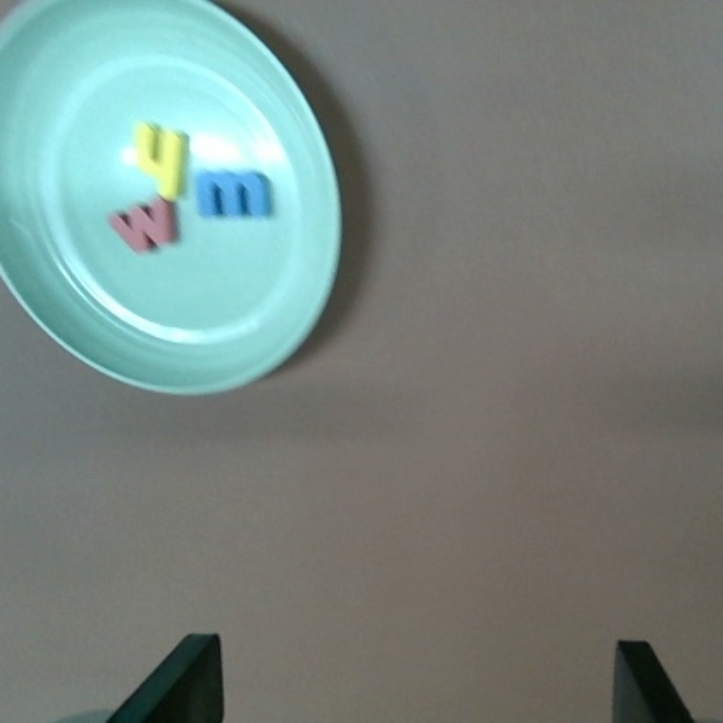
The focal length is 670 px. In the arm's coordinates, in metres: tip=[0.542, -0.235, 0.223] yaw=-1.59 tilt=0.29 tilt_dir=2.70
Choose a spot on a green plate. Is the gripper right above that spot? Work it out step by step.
Green plate: at (198, 314)
Where the gripper would land: (491, 391)
Offset right in the picture ≈ -0.163 m
Offset up in the picture ≈ 0.046 m
Picture right, in the arm's axes = (cos(yaw), sin(yaw)) = (cos(-1.59), sin(-1.59)) = (-0.019, -1.000)
Picture up, in the arm's axes = (-sin(yaw), cos(yaw)) = (1.000, -0.019)
Move = offset right × picture right + offset up × picture up = -0.163 × (-0.019, -1.000) + 0.046 × (1.000, -0.019) = (0.049, 0.162) m
Target = tip + move = (0.542, -0.235) + (0.049, 0.162) = (0.591, -0.073) m
Distance to move = √(0.049² + 0.162²) = 0.169 m
Lined up (within 0.02 m)? 0.169 ≥ 0.02, so no
